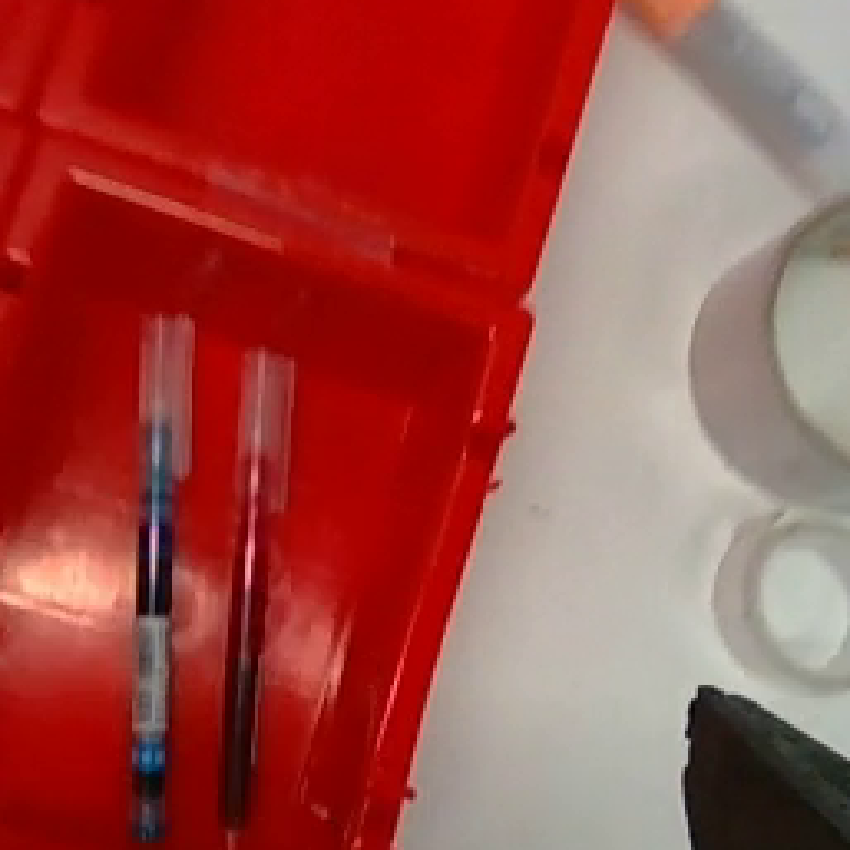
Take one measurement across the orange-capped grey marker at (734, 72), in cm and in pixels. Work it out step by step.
Physical size: about 2.4 cm
Edges: (709, 96), (770, 40)
Size in pixels = sqrt((770 - 709)^2 + (96 - 40)^2) = 83 px
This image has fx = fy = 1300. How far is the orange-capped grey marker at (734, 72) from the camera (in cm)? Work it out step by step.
Depth = focal length * physical size / size in pixels = 1300 * 2.4 / 83 = 37.6 cm
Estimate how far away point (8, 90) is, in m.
0.283
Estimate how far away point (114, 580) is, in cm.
35.2
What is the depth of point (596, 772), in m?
0.376
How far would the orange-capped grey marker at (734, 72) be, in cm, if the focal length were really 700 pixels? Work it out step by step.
Depth = focal length * physical size / size in pixels = 700 * 2.4 / 83 = 20.2 cm
